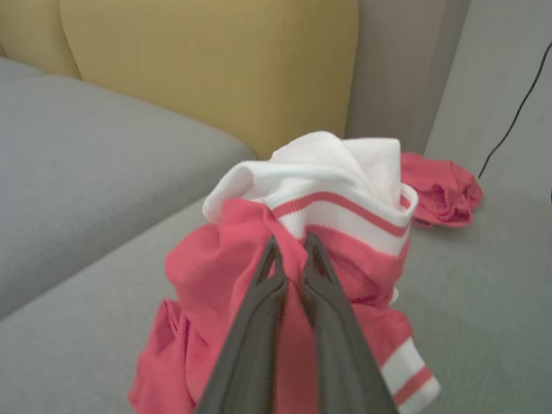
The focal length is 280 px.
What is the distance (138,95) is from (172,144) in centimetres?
49.6

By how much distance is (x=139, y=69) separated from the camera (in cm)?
88.0

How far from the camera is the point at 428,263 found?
0.280 meters

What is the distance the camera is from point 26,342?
233mm

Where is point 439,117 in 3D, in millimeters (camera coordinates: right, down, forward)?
(522, -288, 870)

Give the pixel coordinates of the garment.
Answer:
(202,282)

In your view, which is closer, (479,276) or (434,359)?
(434,359)

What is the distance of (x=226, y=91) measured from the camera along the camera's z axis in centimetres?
66.3

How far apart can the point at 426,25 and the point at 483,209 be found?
488mm

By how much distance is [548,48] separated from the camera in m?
0.620

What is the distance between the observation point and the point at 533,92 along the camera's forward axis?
2.222ft

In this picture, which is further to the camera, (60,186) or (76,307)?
(60,186)

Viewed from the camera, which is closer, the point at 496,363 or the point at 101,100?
the point at 496,363

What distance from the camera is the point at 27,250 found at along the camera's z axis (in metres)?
0.375

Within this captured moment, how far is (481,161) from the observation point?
833mm

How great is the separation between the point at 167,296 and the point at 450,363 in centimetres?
24.3

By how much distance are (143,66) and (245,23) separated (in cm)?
45.3

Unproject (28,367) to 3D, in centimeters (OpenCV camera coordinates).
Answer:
(-19.0, 12.3, 21.2)
